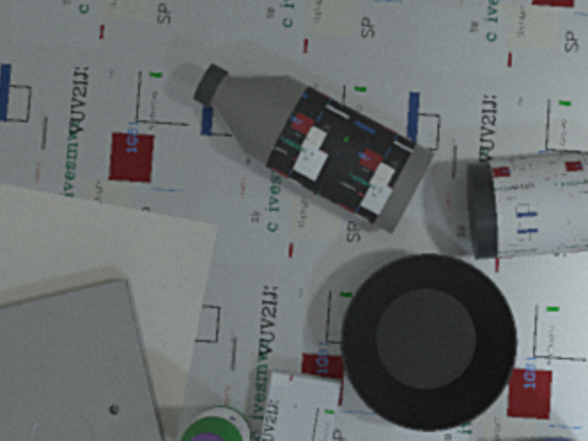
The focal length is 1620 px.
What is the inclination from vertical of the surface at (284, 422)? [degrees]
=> 90 degrees.
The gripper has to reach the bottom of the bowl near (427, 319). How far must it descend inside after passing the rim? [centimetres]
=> 5cm.
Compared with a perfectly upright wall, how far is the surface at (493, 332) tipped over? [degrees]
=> 27 degrees.
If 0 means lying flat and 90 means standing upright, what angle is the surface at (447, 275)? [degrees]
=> 63 degrees.
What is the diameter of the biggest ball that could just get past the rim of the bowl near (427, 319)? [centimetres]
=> 12cm.
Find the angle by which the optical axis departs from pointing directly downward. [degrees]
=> 2 degrees.
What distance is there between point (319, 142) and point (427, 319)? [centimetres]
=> 16cm.
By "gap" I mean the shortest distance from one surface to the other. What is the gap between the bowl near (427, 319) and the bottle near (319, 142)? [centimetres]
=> 2cm.
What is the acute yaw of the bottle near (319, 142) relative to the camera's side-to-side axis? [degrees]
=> 28 degrees.
